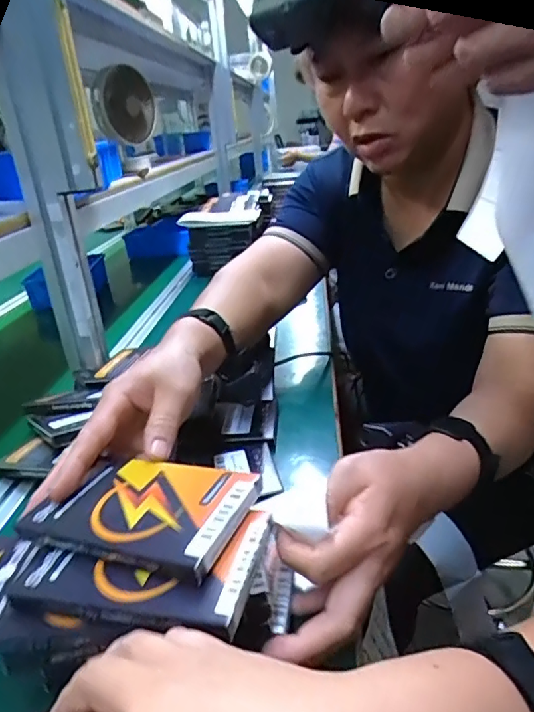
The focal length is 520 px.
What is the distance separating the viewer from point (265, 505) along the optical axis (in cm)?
35.8

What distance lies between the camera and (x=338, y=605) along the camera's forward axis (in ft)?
1.000

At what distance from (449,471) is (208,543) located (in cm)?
19.3

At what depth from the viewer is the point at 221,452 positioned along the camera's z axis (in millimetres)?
521

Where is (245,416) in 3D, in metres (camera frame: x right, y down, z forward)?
(-0.023, 0.065, 0.555)

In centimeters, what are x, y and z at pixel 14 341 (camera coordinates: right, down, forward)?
(-46.0, -2.7, 94.8)

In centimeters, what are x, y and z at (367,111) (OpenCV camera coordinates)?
(10.2, -24.7, 52.4)

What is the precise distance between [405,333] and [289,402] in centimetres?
18.8

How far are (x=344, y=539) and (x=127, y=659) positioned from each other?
0.452ft

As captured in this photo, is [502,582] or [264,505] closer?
[264,505]

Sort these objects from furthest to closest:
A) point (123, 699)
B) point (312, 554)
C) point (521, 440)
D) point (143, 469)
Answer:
point (521, 440) → point (143, 469) → point (312, 554) → point (123, 699)

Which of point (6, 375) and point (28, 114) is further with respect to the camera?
point (6, 375)

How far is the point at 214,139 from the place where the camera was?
1.677 meters

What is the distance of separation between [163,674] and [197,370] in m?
0.244

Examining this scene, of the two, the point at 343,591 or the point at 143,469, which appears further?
the point at 143,469

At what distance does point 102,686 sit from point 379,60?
0.501 metres

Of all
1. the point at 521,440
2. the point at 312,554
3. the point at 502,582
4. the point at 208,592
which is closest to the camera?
the point at 208,592

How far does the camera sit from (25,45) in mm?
516

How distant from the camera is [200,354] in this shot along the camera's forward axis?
0.440m

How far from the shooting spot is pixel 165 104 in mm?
1481

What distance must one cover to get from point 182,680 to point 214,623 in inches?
1.84

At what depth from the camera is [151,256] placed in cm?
139.1

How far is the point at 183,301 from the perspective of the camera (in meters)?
1.169
